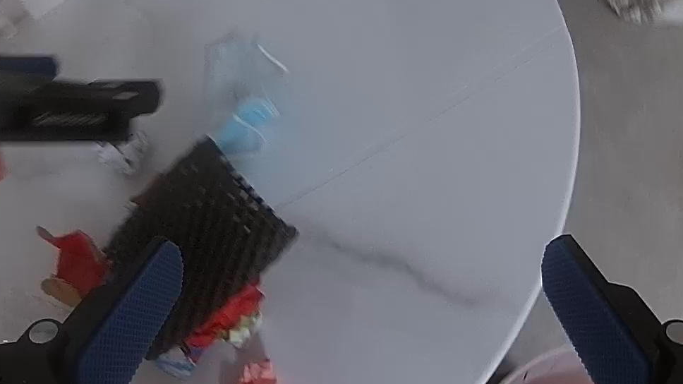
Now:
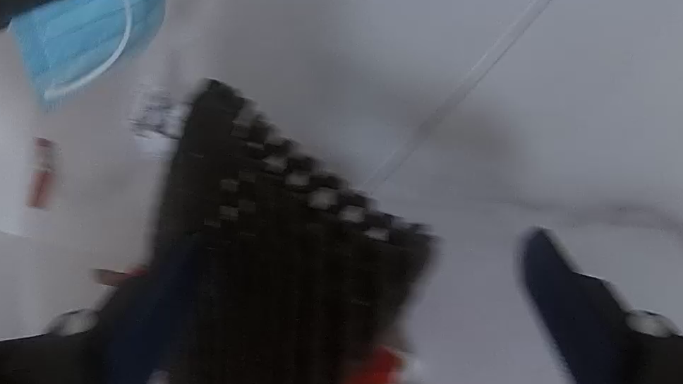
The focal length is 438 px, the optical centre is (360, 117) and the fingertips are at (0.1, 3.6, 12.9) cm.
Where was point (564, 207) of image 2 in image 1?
[356, 251]
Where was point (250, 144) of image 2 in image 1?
[225, 171]
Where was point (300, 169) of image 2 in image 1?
[245, 190]
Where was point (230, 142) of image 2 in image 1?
[216, 168]
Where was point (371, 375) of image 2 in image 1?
[244, 303]
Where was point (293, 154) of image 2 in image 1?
[243, 183]
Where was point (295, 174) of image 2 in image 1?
[243, 191]
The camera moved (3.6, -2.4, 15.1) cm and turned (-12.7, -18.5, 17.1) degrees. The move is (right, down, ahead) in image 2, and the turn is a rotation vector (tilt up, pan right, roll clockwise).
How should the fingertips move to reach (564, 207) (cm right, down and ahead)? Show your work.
Match in image 1: (356, 251)
Lens distortion: large, but it mostly cancels out here
Without the rotation = (356, 251) rotated by (12.7, 18.5, -17.1) degrees = (525, 129)
Shift in y = 129 - 207 = -78 px
Pixels from centre = 129 - 117 = 12 px
Depth = (focal length * move down - pixels from centre * move ahead) / shift = (438 * (-2.4) - 12 * 15.1) / (-78) = (-1051.2 - 181.2) / (-78) = -1232.4 / (-78) = 15.8 cm
Right of the camera ≈ 8.1 cm
Down from the camera ≈ 3.6 cm
Offset = (right, down, depth) - fingertips = (8.1, 3.6, 15.8) - (0.1, 3.6, 12.9) = (8.0, 0.0, 2.9) cm
Between the fingers? no
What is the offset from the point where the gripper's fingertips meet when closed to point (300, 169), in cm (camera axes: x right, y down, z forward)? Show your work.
Match in image 1: (245, 190)
Lens distortion: too large to triangulate
Estimated depth ≈ 11.5 cm
Right of the camera = (x - centre x) * depth / focal length = (300 - 360) * 11.5 / 438 = -1.6 cm
Down from the camera = (y - centre y) * depth / focal length = (169 - 117) * 11.5 / 438 = 1.4 cm
Offset = (right, down, depth) - fingertips = (-1.6, 1.4, 11.5) - (0.1, 3.6, 12.9) = (-1.7, -2.2, -1.4) cm
Between the fingers? no
